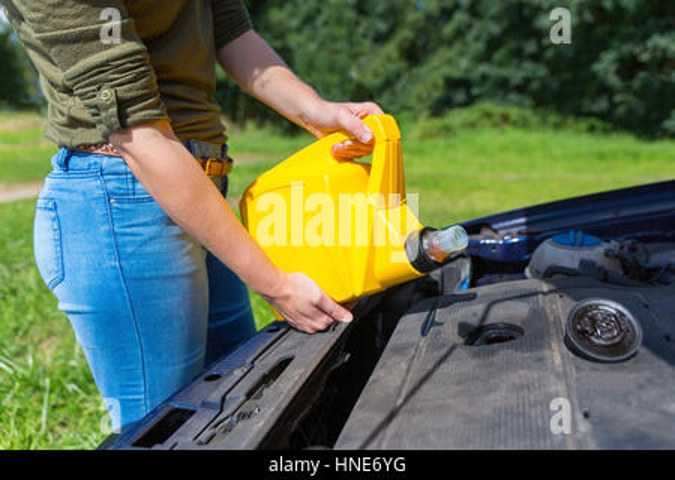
<question>What depth does the camera see the oil filler cap at? Reply in plain English.</question>
<answer>The camera's distance to the oil filler cap comes out to 3.7 ft.</answer>
<question>If I'm looking through this camera, how far away is the yellow plastic jug? Reply in plain English.</question>
<answer>In this image, the depth of the yellow plastic jug is roughly 4.1 ft.</answer>
<question>distance from camera to the blue jeans? Reply in plain English.</question>
<answer>Measured from the camera, the blue jeans are 4.0 ft away.</answer>
<question>Say the depth of the surface at [177, 272]. Reply in plain English.</question>
<answer>The distance between the lens and the surface at [177, 272] is 4.0 ft.</answer>
<question>What depth does the camera see the surface at [314, 275] at? Reply in plain English.</question>
<answer>The camera's distance to the surface at [314, 275] comes out to 4.1 ft.</answer>
<question>How far back from the lens is the surface at [314, 198]? Reply in plain English.</question>
<answer>The z-distance from the camera to the surface at [314, 198] is 4.1 ft.</answer>
<question>I want to know how far the surface at [323, 119] is from the camera. Reply in plain English.</question>
<answer>The camera sees the surface at [323, 119] at a depth of 4.4 ft.</answer>
